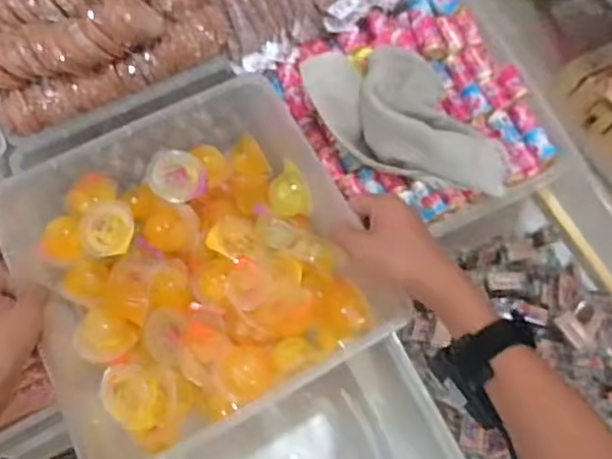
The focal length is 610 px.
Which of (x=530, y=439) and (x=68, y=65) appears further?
(x=68, y=65)

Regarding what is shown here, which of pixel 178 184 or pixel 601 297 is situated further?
pixel 601 297

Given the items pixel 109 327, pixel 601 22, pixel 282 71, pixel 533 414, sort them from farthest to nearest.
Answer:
pixel 601 22 > pixel 282 71 > pixel 109 327 > pixel 533 414

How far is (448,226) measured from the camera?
2.272 ft

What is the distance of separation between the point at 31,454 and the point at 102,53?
429 millimetres

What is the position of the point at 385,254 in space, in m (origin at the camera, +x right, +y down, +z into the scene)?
(0.064, 0.021, 0.503)

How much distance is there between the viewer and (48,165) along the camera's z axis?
1.865 ft

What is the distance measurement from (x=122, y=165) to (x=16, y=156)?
0.119 metres

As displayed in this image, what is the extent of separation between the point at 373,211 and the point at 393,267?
0.059 meters

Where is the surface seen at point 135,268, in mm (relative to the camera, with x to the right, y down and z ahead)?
(-168, 38, 594)

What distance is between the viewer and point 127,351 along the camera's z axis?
1.868ft

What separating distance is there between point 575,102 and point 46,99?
3.947 ft

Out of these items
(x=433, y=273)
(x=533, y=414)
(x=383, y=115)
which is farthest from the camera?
(x=383, y=115)

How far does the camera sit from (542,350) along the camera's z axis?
0.686 meters

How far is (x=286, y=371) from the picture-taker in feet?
1.813

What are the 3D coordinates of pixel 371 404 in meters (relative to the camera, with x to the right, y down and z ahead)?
(0.079, 0.214, 0.752)

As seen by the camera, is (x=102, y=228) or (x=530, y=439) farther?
(x=102, y=228)

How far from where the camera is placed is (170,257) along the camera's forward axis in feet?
1.983

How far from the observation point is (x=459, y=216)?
689 millimetres

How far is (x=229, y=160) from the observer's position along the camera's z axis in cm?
63.9

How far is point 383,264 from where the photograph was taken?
505mm

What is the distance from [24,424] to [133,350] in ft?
0.433

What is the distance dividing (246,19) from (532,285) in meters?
0.458
